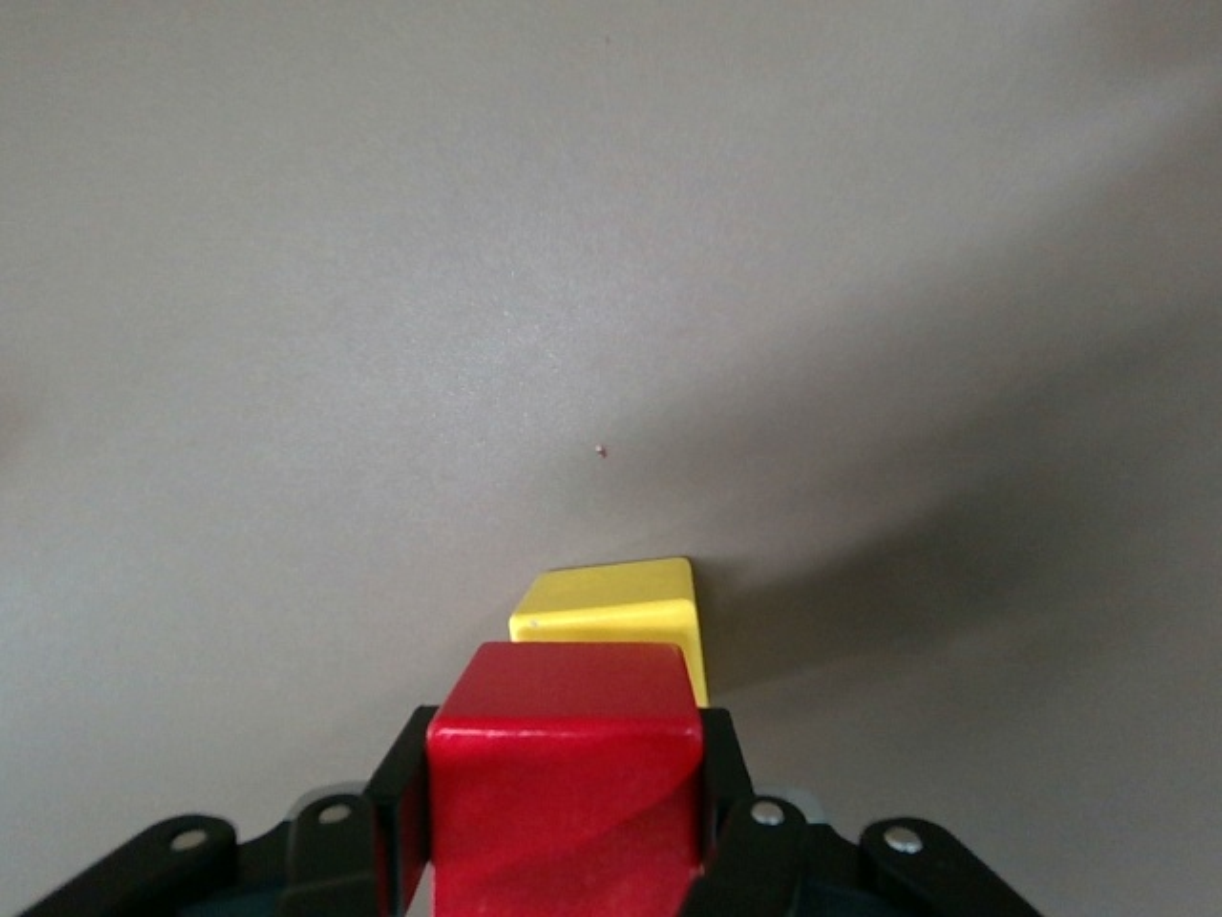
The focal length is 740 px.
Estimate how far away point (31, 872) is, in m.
0.27
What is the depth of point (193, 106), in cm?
22.9
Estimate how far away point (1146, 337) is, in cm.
21.9
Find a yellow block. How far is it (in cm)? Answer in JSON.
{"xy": [617, 602], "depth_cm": 19.5}
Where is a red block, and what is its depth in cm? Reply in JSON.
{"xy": [566, 746], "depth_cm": 12.9}
